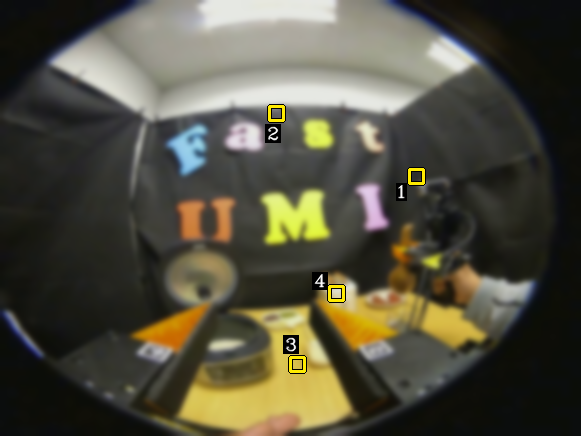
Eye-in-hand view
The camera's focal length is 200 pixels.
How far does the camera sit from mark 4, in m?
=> 0.589 m
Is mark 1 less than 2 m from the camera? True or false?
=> true
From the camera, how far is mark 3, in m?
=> 0.352 m
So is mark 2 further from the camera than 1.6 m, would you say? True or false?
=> false
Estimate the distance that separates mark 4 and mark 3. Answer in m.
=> 0.302 m
